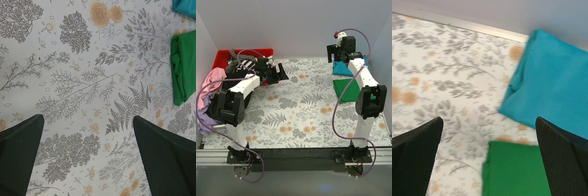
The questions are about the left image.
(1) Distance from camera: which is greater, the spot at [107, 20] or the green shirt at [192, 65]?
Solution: green shirt at [192, 65]
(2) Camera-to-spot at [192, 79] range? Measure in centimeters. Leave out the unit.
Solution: 48.2
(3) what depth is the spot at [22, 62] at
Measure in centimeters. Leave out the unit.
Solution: 21.1
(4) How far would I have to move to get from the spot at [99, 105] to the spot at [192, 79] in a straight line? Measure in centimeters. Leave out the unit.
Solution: 33.2
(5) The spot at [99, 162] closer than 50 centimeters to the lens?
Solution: Yep.
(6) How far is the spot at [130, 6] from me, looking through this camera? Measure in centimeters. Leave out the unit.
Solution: 31.8
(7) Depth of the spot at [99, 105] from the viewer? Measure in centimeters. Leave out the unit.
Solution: 30.5
